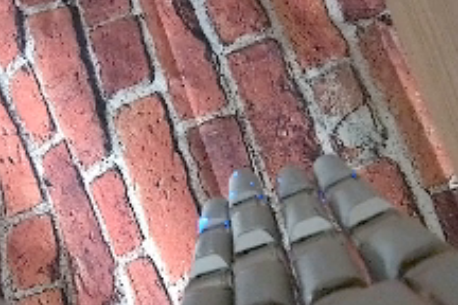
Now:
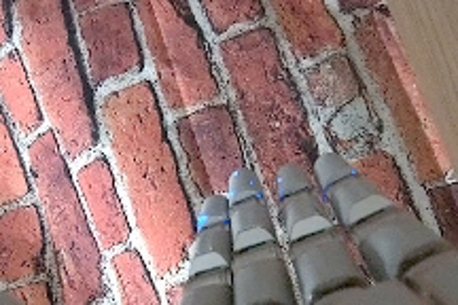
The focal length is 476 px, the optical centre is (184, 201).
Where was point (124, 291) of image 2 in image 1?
[136, 296]
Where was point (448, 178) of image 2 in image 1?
[451, 183]
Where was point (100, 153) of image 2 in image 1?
[113, 163]
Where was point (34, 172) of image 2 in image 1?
[48, 182]
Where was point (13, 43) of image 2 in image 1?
[26, 57]
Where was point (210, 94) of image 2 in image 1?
[219, 104]
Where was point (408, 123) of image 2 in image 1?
[411, 130]
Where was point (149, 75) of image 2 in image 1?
[159, 87]
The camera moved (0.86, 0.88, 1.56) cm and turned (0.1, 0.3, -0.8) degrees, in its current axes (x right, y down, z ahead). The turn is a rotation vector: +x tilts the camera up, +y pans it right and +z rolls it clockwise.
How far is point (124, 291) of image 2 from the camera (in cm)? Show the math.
Same point in image 1: (136, 296)
Lens distortion: small, but non-square pixels can throw off triangulation
Depth: about 50.6 cm
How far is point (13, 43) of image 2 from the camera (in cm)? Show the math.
Same point in image 1: (26, 57)
Lens distortion: small, but non-square pixels can throw off triangulation
Depth: about 54.7 cm
